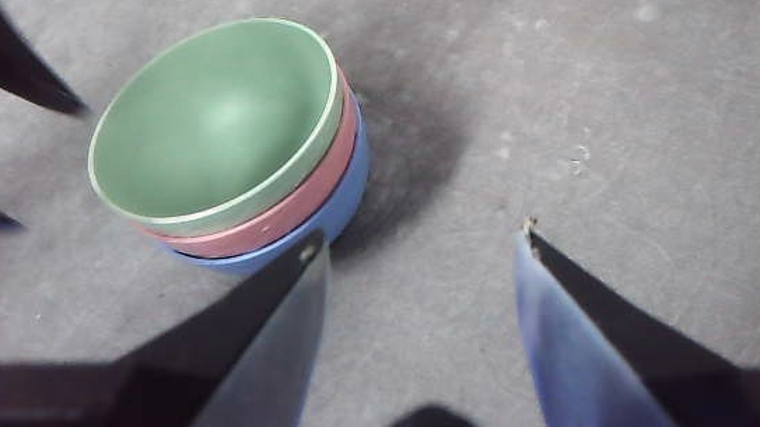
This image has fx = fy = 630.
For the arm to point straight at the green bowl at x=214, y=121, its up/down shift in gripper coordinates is 9 centimetres down.
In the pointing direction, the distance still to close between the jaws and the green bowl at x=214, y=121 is 30 centimetres.
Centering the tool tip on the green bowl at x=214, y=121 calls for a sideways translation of 14 centimetres left.
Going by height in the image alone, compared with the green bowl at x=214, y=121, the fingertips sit lower.
